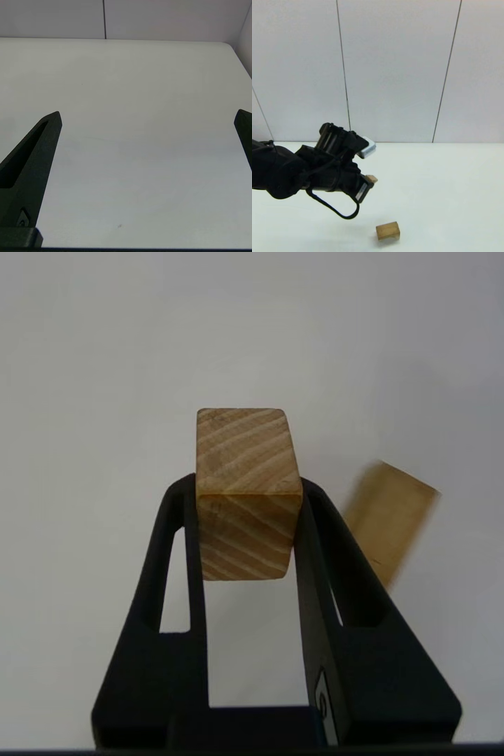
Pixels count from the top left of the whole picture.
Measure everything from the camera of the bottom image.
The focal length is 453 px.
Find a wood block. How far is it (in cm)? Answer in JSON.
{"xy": [248, 489], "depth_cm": 10.5}
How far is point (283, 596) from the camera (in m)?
0.268
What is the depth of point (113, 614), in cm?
26.9
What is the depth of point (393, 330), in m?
0.277
